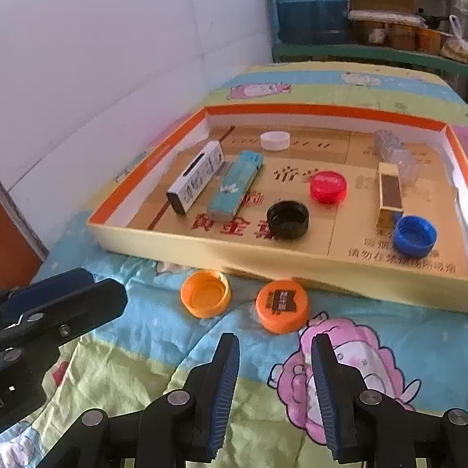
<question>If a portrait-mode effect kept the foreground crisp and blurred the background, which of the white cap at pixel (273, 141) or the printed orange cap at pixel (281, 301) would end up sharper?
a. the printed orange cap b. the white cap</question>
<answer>a</answer>
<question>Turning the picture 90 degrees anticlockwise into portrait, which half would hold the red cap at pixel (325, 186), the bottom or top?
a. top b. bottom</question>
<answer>a</answer>
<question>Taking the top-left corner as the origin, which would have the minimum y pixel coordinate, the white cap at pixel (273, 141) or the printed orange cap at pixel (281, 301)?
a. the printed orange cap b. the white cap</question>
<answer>b</answer>
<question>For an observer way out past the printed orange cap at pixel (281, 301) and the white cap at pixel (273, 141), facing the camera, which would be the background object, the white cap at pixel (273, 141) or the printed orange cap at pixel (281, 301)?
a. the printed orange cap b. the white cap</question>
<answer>a</answer>
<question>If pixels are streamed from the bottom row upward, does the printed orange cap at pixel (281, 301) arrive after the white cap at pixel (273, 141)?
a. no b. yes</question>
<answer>a</answer>
